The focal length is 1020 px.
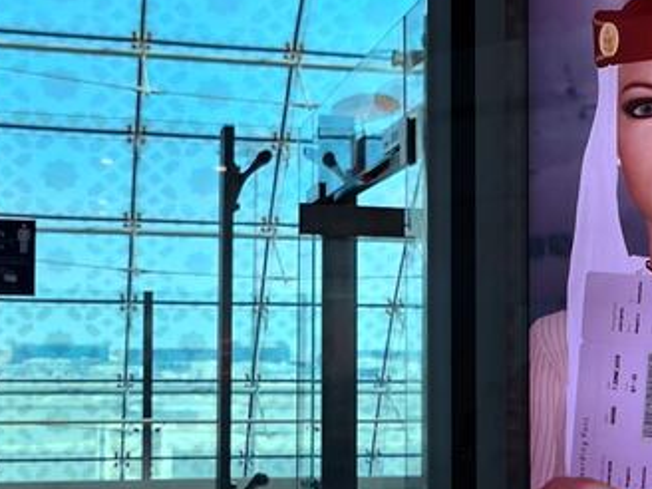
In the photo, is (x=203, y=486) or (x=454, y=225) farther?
(x=203, y=486)

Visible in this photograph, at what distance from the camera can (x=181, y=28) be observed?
480 inches

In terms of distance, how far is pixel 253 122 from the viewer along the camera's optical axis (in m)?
4.41

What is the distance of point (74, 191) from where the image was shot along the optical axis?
9.99 metres

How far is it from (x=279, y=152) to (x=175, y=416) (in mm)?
3185

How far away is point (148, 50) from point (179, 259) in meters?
6.44

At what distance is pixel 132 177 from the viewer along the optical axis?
10569 millimetres

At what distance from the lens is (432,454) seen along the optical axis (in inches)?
35.2

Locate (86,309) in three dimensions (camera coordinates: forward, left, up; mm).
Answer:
(7791, 1814, -498)

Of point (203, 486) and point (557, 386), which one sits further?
point (203, 486)

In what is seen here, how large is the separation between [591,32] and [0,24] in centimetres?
1171

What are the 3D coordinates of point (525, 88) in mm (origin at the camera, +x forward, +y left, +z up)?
(901, -175, 136)

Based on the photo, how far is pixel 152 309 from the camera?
5756 millimetres

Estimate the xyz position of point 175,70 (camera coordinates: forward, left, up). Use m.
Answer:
(12.28, 1.76, 2.04)

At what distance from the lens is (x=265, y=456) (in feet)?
12.7

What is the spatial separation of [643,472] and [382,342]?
7.92 ft

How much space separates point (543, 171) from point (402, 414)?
181 centimetres

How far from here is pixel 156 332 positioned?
19.1ft

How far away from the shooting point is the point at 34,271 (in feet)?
15.6

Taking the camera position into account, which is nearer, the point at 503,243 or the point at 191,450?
the point at 503,243

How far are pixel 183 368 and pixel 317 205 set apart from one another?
7.64ft

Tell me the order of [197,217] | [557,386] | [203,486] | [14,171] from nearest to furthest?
[557,386] < [197,217] < [203,486] < [14,171]

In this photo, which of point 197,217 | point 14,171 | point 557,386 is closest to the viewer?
point 557,386
